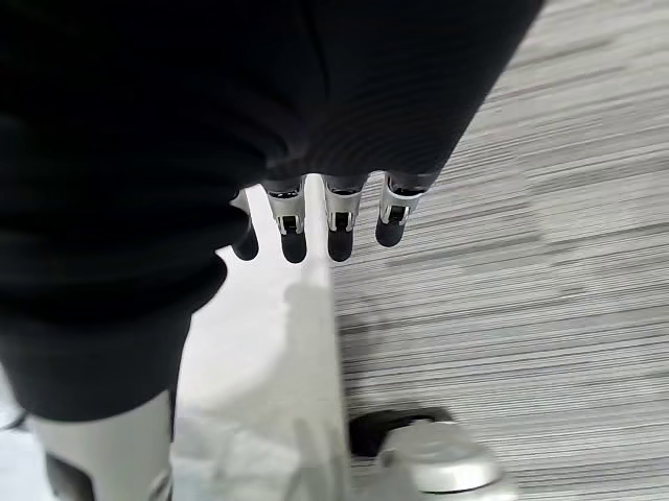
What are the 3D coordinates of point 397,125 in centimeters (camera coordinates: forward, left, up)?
(7.3, -1.8, 3.1)

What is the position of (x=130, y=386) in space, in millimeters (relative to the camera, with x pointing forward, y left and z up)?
(55, 32, -20)

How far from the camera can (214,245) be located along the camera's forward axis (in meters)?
0.06

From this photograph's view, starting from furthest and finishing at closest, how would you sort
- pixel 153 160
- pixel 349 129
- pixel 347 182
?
1. pixel 347 182
2. pixel 349 129
3. pixel 153 160

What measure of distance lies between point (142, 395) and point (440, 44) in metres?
0.08

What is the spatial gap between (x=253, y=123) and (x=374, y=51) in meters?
0.02

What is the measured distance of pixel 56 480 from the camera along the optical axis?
0.06 m

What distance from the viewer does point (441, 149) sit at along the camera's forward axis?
0.09 metres

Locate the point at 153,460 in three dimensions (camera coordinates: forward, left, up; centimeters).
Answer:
(6.7, 3.3, -3.9)

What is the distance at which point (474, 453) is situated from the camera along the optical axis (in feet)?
0.84

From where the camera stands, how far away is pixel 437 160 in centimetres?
9.1

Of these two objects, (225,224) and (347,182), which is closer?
(225,224)

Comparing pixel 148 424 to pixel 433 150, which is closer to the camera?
pixel 148 424

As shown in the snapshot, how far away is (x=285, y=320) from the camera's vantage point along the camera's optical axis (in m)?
0.27

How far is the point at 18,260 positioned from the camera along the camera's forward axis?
44 millimetres

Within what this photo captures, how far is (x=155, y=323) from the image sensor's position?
0.178ft

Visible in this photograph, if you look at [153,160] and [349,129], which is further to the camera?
[349,129]

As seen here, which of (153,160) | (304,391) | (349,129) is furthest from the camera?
(304,391)

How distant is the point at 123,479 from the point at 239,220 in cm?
5.4

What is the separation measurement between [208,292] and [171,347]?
0.01 meters

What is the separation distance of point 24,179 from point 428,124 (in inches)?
2.89

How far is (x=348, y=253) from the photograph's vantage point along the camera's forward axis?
20.8 centimetres
